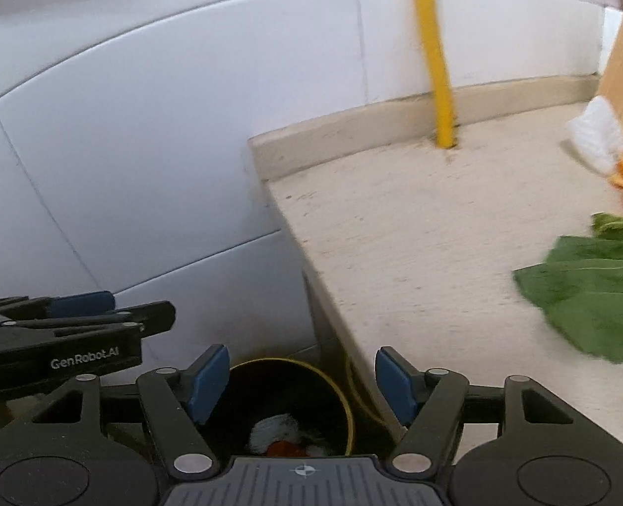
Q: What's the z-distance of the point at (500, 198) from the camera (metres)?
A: About 0.286 m.
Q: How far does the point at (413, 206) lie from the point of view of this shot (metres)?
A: That's 0.291 m.
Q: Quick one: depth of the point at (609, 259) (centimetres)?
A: Around 19.7 cm.
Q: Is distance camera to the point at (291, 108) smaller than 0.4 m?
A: Yes.
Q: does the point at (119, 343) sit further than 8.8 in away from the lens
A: No.
